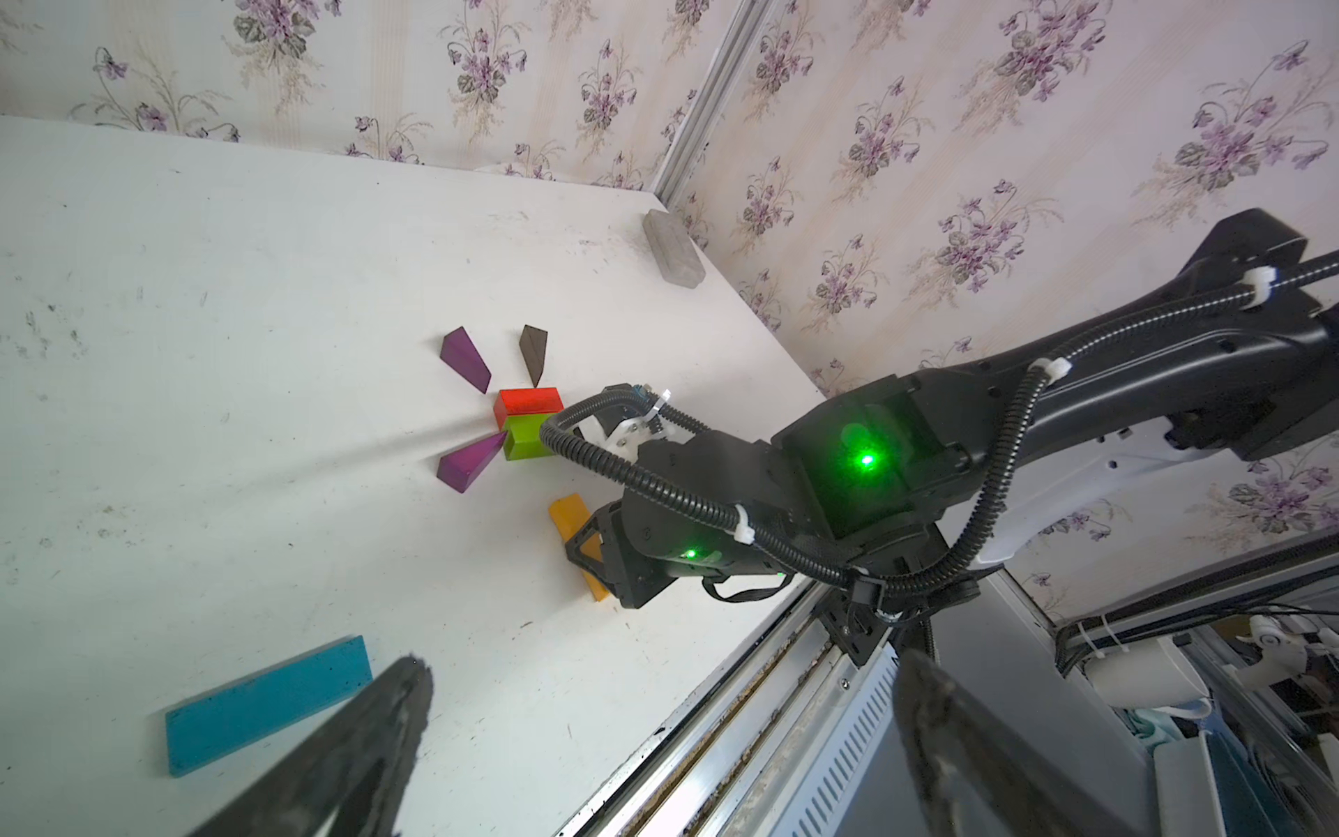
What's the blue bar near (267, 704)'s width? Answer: 0.034 m
